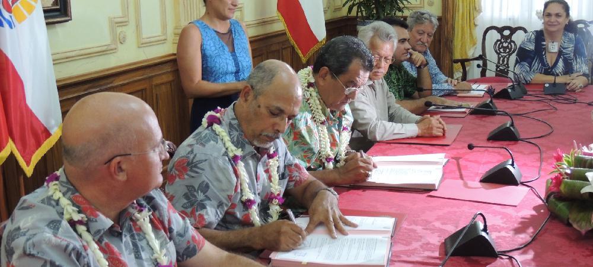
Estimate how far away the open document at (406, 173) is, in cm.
234.0
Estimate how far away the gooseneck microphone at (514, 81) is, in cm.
391.2
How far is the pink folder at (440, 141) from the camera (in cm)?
287.5
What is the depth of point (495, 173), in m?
2.225
